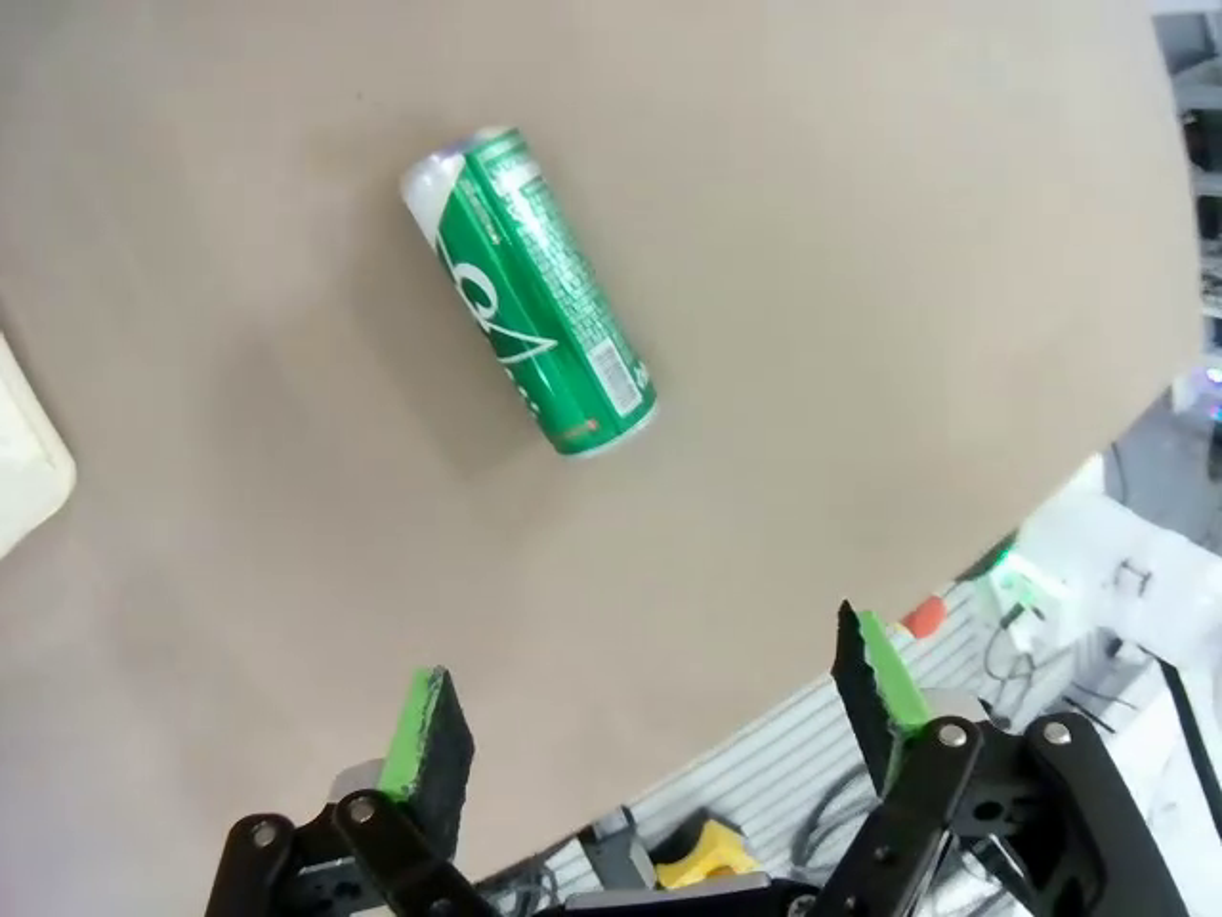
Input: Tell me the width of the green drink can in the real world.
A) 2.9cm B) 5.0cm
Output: B)
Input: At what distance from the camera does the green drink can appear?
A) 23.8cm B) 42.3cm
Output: A)
